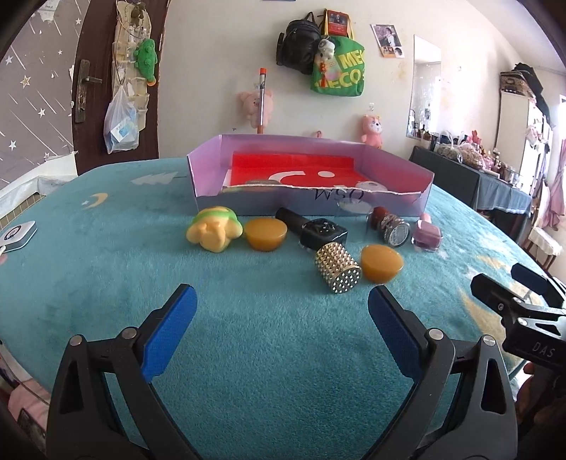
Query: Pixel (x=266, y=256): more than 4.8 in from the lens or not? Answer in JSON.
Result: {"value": true}
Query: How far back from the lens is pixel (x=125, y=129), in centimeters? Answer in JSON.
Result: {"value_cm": 68.3}
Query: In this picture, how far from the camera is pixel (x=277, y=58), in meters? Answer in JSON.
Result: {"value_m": 1.003}
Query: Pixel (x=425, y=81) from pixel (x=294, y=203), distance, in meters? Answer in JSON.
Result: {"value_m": 1.738}
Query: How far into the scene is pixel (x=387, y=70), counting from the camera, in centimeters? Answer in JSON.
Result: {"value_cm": 107.2}
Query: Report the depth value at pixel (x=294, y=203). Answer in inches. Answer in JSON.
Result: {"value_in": 9.0}
